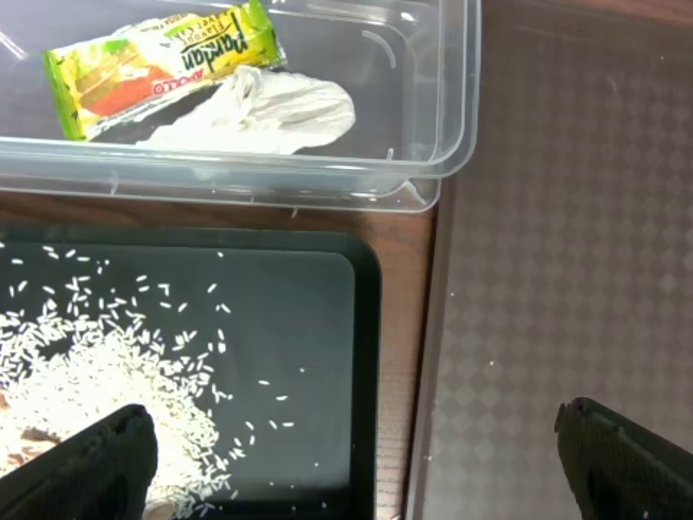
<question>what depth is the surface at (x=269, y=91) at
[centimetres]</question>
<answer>26.9</answer>
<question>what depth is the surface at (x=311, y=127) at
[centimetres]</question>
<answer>27.5</answer>
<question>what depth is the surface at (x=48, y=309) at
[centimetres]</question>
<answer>28.3</answer>
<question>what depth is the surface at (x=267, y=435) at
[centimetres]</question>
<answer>29.3</answer>
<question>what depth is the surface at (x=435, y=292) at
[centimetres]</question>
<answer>30.8</answer>
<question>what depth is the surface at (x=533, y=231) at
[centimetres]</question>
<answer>31.8</answer>
